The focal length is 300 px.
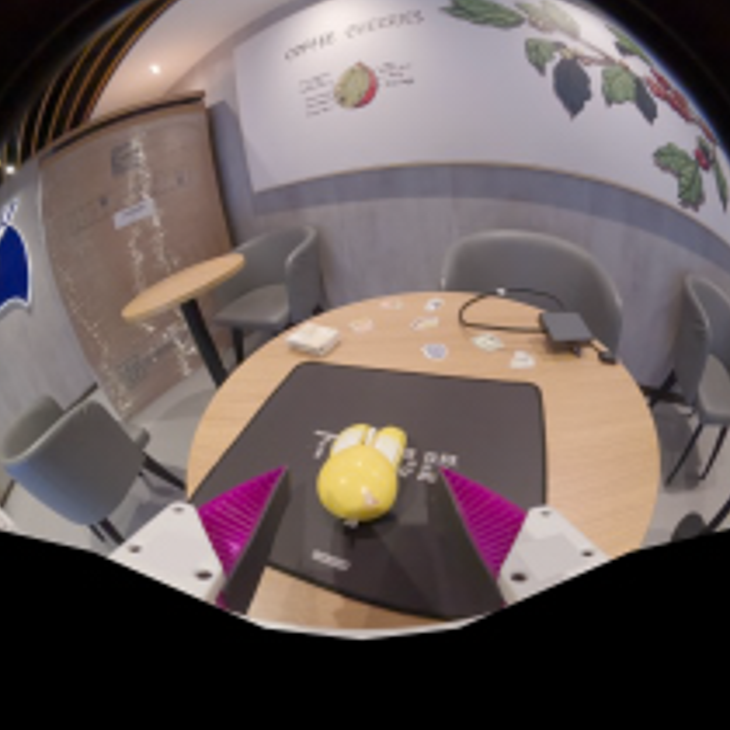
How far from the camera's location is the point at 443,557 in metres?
0.18

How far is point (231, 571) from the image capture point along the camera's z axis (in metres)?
0.07

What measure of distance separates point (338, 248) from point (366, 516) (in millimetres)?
1634

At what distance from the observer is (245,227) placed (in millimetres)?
1855

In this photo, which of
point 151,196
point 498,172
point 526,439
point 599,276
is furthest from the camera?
point 151,196

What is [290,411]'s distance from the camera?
1.075ft

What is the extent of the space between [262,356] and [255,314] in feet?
3.85

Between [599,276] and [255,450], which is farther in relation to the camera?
[599,276]

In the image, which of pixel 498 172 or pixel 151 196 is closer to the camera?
pixel 498 172

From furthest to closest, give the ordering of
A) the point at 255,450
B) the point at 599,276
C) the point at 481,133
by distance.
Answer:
the point at 481,133 → the point at 599,276 → the point at 255,450

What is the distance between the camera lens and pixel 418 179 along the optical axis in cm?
118.3

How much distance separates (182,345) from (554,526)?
7.275 feet

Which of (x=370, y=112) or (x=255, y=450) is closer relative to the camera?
(x=255, y=450)

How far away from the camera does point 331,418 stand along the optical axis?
0.31 meters

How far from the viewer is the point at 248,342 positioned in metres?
2.10

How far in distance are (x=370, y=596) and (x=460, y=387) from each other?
0.23 meters

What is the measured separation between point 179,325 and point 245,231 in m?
0.80

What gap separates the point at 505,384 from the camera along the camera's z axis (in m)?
0.32

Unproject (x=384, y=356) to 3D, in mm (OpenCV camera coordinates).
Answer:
(25, -12, 399)

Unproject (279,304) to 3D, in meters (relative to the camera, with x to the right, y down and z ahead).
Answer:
(-0.451, -0.323, 1.552)

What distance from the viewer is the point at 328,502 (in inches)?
7.93

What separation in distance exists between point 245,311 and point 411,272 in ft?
3.03

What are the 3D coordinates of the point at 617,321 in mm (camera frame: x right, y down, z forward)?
(753, -129, 660)
